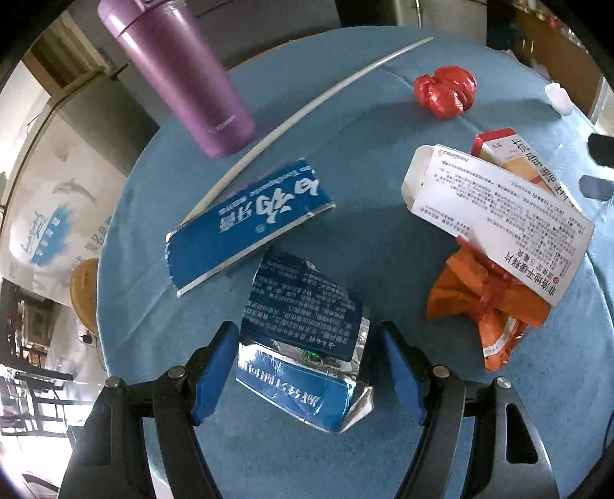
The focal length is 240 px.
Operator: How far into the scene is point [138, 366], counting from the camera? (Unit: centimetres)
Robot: About 14.5 centimeters.
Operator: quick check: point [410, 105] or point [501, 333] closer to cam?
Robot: Point [501, 333].
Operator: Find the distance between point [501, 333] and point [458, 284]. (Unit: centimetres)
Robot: About 3.8 centimeters.
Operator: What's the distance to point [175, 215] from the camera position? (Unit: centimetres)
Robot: About 19.4 centimeters.
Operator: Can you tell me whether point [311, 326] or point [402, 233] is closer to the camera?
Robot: Point [311, 326].
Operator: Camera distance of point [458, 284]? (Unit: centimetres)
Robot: About 10.3 centimeters.
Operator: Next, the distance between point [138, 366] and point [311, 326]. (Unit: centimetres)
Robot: About 15.9 centimeters.
